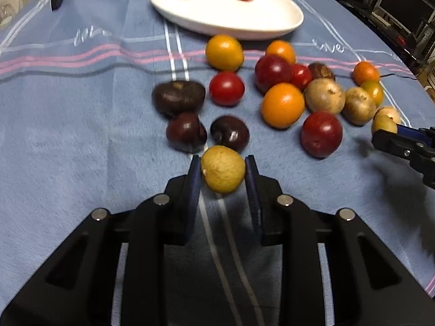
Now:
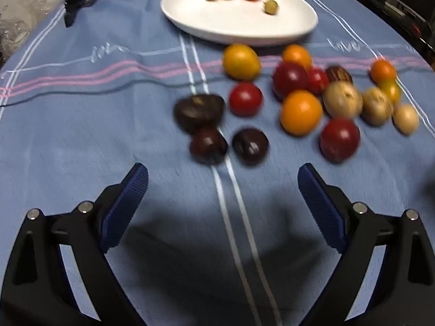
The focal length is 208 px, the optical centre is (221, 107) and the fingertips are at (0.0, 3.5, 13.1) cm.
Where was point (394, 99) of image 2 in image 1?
[377, 100]
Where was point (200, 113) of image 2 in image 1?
[179, 97]
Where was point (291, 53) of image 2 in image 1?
[275, 48]
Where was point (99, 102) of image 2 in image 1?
[78, 84]
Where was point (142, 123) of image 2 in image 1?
[119, 106]
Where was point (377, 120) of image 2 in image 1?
[359, 119]
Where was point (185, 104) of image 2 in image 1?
[164, 88]
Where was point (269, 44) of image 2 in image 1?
[254, 38]
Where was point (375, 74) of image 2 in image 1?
[358, 75]
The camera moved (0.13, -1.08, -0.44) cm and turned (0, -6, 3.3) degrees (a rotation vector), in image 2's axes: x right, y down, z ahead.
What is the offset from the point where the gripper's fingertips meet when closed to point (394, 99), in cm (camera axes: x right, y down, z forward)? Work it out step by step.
In image 1: (377, 100)
Lens distortion: too large to triangulate
Depth: about 18.9 cm
Right of the camera: about 21.2 cm
Down from the camera: about -1.0 cm
Offset = (right, down, depth) - fingertips = (21.2, -1.0, 18.9) - (0.0, 3.5, 13.1) = (21.2, -4.5, 5.8) cm
Would the fingertips close on that exact spot? no
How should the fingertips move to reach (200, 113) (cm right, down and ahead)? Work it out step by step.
In image 1: (179, 97)
Lens distortion: small
Corrected for the turn = (179, 97) rotated by (0, 6, -3.3) degrees = (201, 99)
Parallax in y = 99 - 113 = -14 px
Pixels from centre = 99 - 107 = -8 px
Depth = (focal length * move down - pixels from centre * move ahead) / parallax = (208 * (-1.08) - (-8) * (-0.44)) / (-14) = (-224.64 - 3.52) / (-14) = -228.16 / (-14) = 16.3 cm
Right of the camera = (x - centre x) * depth / focal length = (200 - 221) * 16.3 / 208 = -1.6 cm
Down from the camera = (y - centre y) * depth / focal length = (113 - 107) * 16.3 / 208 = 0.5 cm
Offset = (right, down, depth) - fingertips = (-1.6, 0.5, 16.3) - (0.0, 3.5, 13.1) = (-1.6, -3.0, 3.2) cm
Would the fingertips close on that exact spot? no
